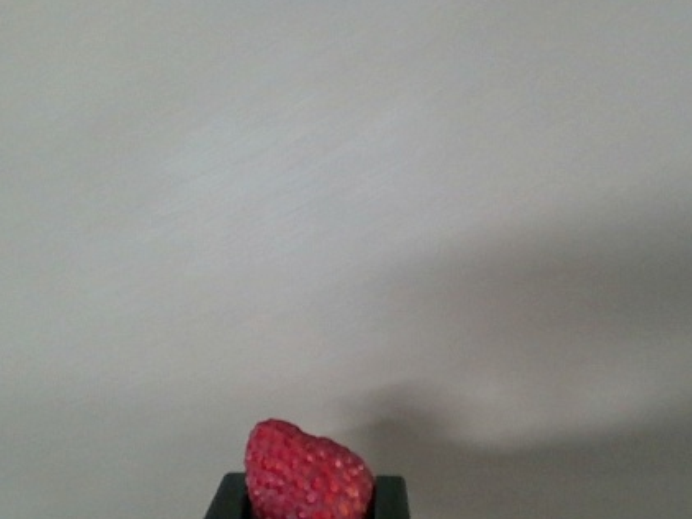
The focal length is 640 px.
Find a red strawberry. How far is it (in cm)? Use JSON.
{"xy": [309, 485], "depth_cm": 13.9}
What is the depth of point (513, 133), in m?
0.177
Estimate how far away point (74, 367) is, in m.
0.211
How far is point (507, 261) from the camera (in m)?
0.181
